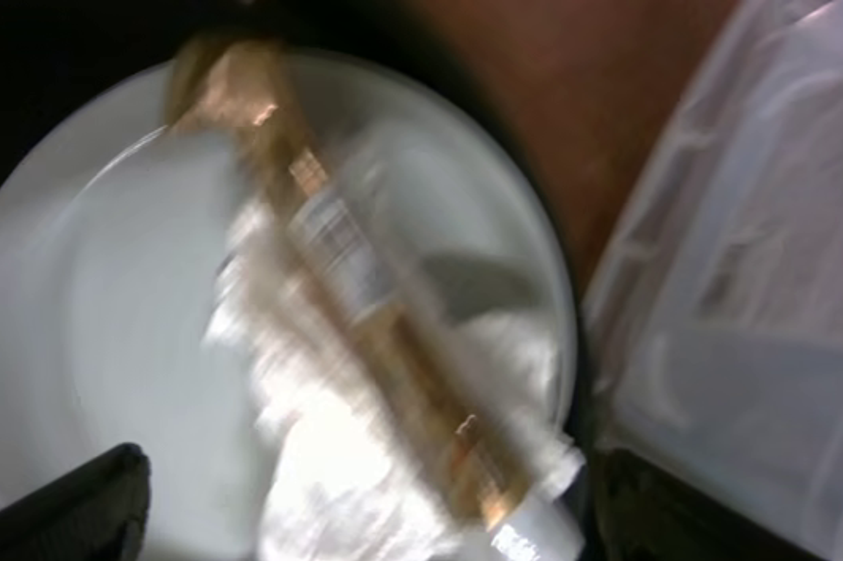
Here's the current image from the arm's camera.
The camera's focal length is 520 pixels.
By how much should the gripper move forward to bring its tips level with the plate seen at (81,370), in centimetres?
6.9 centimetres
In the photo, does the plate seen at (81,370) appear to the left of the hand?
yep
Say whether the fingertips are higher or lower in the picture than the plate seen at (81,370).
lower
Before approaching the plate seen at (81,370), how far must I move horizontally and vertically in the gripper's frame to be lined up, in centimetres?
left: 9.6 centimetres and down: 2.5 centimetres
